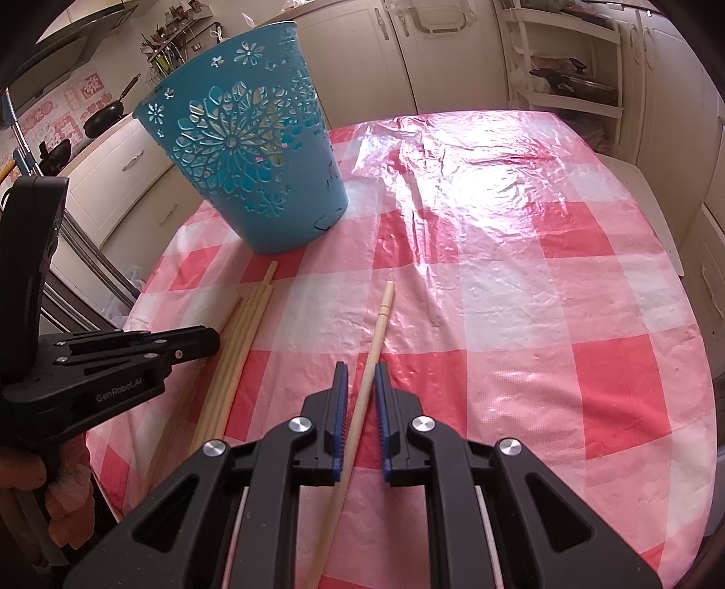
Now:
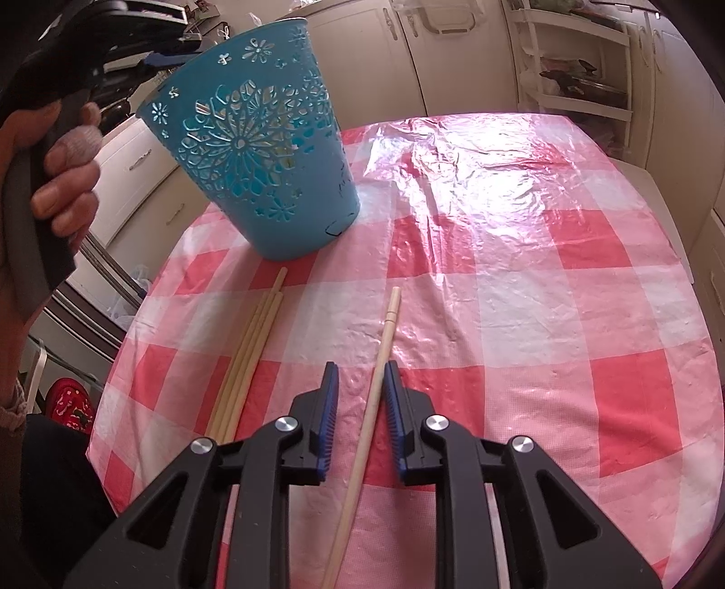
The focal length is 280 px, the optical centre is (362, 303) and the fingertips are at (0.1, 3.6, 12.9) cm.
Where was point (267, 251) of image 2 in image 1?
[257, 245]
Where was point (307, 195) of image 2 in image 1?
[296, 191]
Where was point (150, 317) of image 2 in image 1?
[145, 313]
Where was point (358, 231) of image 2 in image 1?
[346, 225]
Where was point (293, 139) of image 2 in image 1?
[283, 137]
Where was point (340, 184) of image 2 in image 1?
[328, 180]
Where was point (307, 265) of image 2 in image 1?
[297, 258]
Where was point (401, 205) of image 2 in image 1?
[387, 200]
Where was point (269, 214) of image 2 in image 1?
[259, 209]
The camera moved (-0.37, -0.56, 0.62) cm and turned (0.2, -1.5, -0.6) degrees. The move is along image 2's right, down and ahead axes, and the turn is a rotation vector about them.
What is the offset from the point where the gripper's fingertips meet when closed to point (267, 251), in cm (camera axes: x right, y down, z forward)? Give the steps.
Same point in image 1: (257, 245)
Lens distortion: small
Corrected for the turn = (257, 245) rotated by (-0.2, 1.5, 0.6) degrees = (266, 246)
Disparity in y = 246 - 251 = -5 px, too small to triangulate
Estimated depth ~ 20.3 cm
Right of the camera ~ -7.3 cm
Down from the camera ~ -4.0 cm
From the fingertips = (right, down, depth) - fingertips = (-7.3, -4.0, 20.3) - (0.1, 3.6, 12.9) = (-7.4, -7.6, 7.4) cm
Between the fingers? no
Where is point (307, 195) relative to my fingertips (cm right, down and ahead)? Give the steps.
Same point in image 1: (296, 191)
Lens distortion: small
Corrected for the turn = (296, 191) rotated by (-0.2, 1.5, 0.6) degrees = (305, 192)
Disparity in y = 192 - 195 = -3 px, too small to triangulate
Estimated depth ~ 16.9 cm
Right of the camera ~ -3.5 cm
Down from the camera ~ -6.9 cm
From the fingertips = (right, down, depth) - fingertips = (-3.5, -6.9, 16.9) - (0.1, 3.6, 12.9) = (-3.6, -10.5, 4.0) cm
Between the fingers? no
